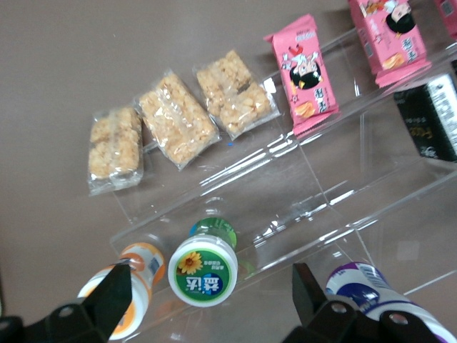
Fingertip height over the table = 22.7 centimetres.
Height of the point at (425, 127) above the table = 12.5 centimetres.
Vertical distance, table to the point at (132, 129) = 3.1 centimetres.
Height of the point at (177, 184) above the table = 0.0 centimetres.
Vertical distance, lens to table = 37.7 centimetres.
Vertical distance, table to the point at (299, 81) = 6.5 centimetres.
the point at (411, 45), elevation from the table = 6.8 centimetres.
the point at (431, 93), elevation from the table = 14.3 centimetres.
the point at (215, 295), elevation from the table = 16.8 centimetres.
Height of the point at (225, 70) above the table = 2.7 centimetres.
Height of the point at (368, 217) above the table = 0.0 centimetres.
